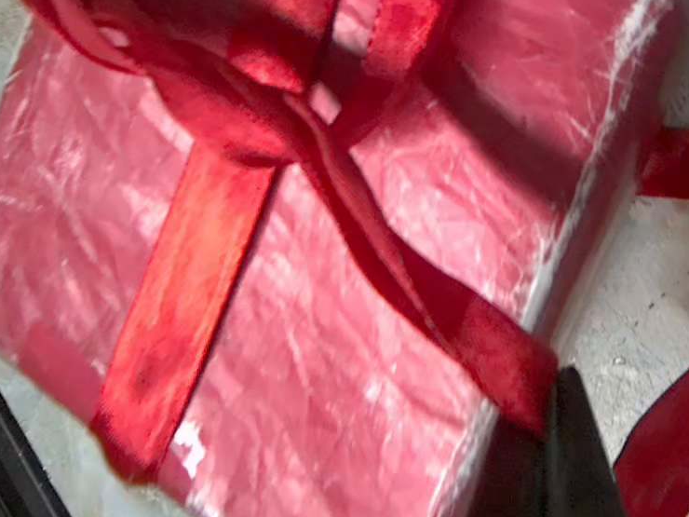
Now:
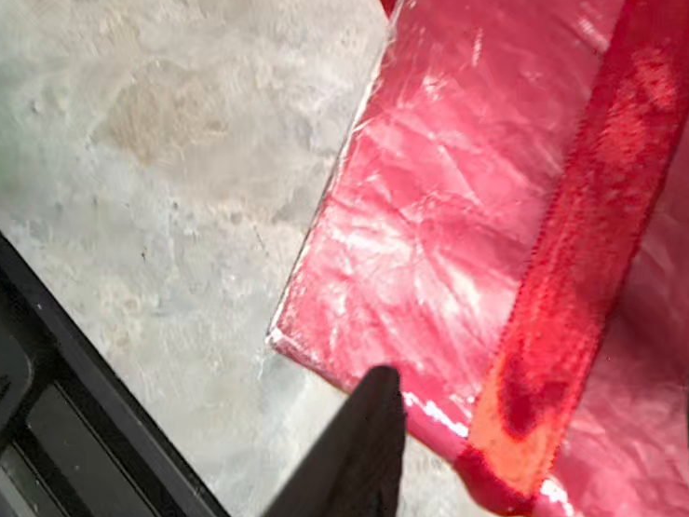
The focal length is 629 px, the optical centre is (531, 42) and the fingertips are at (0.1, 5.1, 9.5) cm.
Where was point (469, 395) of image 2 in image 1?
[103, 359]
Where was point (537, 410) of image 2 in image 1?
[161, 376]
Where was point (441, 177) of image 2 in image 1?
[84, 136]
